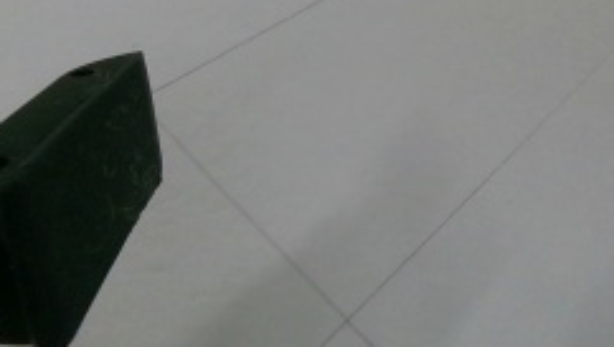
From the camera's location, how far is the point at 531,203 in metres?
0.162

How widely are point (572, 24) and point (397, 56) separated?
8.2 cm

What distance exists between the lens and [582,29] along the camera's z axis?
0.688 feet

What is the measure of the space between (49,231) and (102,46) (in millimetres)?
127

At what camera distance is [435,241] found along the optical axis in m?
0.152

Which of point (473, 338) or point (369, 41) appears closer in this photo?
point (473, 338)

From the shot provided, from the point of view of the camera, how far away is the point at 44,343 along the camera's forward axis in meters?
0.074

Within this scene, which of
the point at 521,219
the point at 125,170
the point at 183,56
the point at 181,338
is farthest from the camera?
the point at 183,56

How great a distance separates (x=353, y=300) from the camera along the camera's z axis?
141mm

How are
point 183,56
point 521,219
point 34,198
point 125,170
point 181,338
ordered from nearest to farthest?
point 34,198 < point 125,170 < point 181,338 < point 521,219 < point 183,56

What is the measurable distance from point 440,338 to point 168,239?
0.073m

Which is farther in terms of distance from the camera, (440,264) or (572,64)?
(572,64)

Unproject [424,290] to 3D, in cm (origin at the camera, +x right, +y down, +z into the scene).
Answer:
(3.1, 3.0, 14.5)

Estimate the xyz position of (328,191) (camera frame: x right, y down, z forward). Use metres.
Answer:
(0.007, 0.005, 0.158)

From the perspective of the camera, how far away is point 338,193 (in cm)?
15.7

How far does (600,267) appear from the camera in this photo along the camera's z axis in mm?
154

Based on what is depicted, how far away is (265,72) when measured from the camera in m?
0.179

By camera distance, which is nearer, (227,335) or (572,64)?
(227,335)

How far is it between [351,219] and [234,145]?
0.040 metres

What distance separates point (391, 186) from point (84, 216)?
0.099 m

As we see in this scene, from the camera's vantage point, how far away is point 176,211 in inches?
5.89

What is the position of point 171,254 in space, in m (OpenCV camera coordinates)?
(-0.033, 0.020, 0.143)
